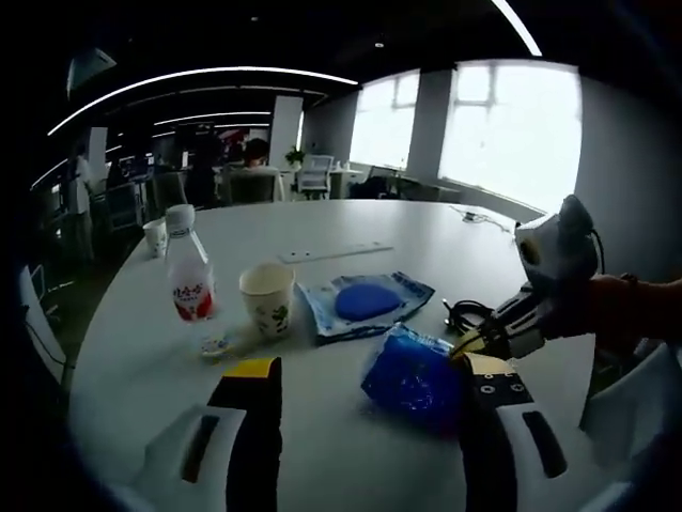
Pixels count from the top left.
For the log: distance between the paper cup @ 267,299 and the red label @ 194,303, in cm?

8.2 centimeters

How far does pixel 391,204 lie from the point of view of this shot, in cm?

114.5 centimeters

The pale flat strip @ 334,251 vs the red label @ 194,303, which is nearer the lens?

the red label

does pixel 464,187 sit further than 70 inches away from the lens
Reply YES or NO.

YES

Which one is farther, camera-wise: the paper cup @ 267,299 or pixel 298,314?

pixel 298,314

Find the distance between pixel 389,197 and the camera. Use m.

2.755 meters

